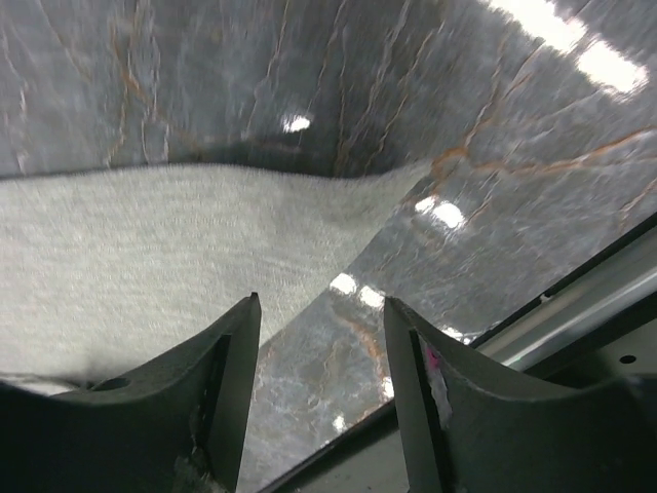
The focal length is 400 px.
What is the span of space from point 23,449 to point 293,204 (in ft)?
0.451

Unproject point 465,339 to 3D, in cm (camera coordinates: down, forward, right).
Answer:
(4.7, 20.4, 7.1)

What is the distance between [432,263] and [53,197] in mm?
178

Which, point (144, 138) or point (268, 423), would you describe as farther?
point (268, 423)

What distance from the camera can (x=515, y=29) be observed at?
4.61 inches

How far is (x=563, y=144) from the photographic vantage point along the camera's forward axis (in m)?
0.135

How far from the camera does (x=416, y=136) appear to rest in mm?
142

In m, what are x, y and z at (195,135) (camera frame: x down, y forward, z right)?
(-0.044, 0.156, -0.051)

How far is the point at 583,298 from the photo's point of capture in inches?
6.92

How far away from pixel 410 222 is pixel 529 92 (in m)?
0.062

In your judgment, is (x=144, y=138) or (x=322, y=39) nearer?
(x=322, y=39)

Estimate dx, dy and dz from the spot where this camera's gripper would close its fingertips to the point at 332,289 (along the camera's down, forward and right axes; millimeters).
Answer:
(0, 47, 5)

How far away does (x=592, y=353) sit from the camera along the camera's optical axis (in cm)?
18.6

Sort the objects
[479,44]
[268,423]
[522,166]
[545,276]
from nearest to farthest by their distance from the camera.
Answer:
[479,44] < [522,166] < [545,276] < [268,423]

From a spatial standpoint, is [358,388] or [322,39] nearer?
[322,39]

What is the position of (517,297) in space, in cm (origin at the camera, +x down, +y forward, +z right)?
(2.3, 18.0, 8.6)

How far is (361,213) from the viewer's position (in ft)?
0.543

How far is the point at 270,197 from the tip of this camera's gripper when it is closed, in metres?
0.051

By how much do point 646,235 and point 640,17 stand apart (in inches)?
3.16

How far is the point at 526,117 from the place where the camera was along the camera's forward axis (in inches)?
5.20

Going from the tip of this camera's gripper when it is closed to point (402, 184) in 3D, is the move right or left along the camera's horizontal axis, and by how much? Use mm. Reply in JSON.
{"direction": "right", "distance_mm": 31}

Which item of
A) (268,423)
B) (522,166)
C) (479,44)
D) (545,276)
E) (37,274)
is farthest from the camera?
(268,423)

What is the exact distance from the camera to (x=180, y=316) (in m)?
0.229

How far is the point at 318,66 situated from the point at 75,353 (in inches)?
10.25

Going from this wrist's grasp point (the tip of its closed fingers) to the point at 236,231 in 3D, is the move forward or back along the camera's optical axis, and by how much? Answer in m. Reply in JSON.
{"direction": "forward", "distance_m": 0.033}

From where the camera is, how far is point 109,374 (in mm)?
286

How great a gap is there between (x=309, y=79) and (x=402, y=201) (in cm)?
5.8
